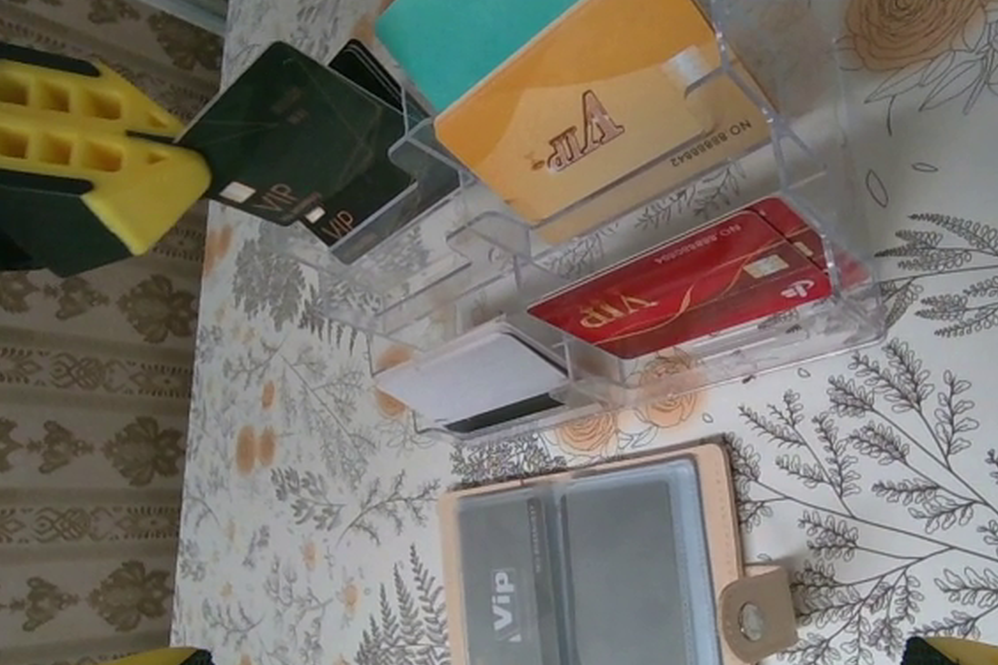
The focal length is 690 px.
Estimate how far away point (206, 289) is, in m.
0.636
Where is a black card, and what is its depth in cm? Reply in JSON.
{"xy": [291, 137], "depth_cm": 23.2}
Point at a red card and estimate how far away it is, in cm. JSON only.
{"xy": [731, 271], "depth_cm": 20.2}
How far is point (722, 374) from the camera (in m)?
0.238
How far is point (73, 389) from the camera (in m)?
0.633
